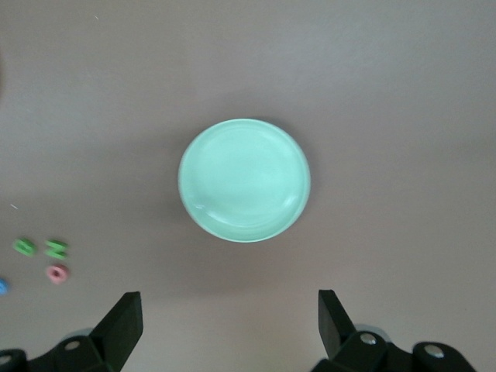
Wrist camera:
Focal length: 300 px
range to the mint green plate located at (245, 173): 48.0cm
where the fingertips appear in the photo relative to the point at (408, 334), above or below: above
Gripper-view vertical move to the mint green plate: up
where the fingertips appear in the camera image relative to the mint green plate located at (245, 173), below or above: below
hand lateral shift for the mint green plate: 0.7cm right
